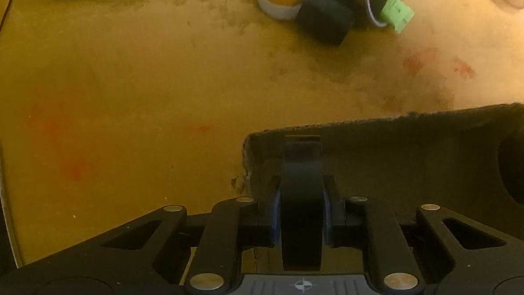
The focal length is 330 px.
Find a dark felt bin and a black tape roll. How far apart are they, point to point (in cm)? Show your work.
Dark felt bin: pixel (416, 159), depth ≈ 27.2 cm
Black tape roll: pixel (301, 203), depth ≈ 11.0 cm
Difference in the image plane ≈ 10.0 cm
Depth difference = 27.2 - 11.0 = 16.2 cm
Distance = √(difference in the image plane² + depth difference²) = √(10.0² + 16.2²) = 19.0 cm
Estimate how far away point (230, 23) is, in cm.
30.3
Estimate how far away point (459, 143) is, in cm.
27.6
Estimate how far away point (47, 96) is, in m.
0.252
